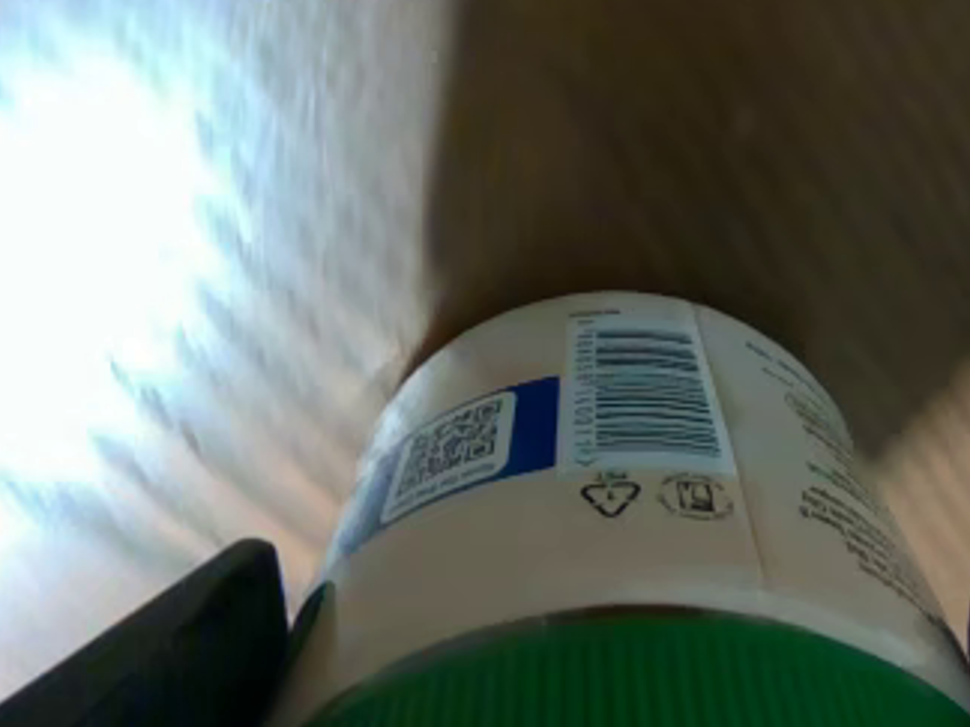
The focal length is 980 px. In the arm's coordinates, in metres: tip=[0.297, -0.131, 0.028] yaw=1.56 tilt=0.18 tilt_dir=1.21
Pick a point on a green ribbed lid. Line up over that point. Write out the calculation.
Green ribbed lid: pixel (669, 704)
Where the gripper would land: (562, 363)
Gap right in the picture ≈ -0.001 m
Gap up in the picture ≈ 0.023 m (measured parallel to the ground, though from here the point appears below the landing spot)
Picture right, in the arm's axes = (cos(yaw), sin(yaw)) = (cos(1.56), sin(1.56)) = (0.011, 1.000)
Picture up, in the arm's axes = (-sin(yaw), cos(yaw)) = (-1.000, 0.011)
Move = gap right × picture right + gap up × picture up = -0.001 × (0.011, 1.000) + 0.023 × (-1.000, 0.011) = (-0.023, -0.001) m
Goal = tip + move = (0.297, -0.131) + (-0.023, -0.001) = (0.274, -0.132) m
Length of the move = √((-0.023)² + (-0.001)²) = 0.023 m
Lined up to begin with (within 0.02 m)? 0.023 ≥ 0.02, so no
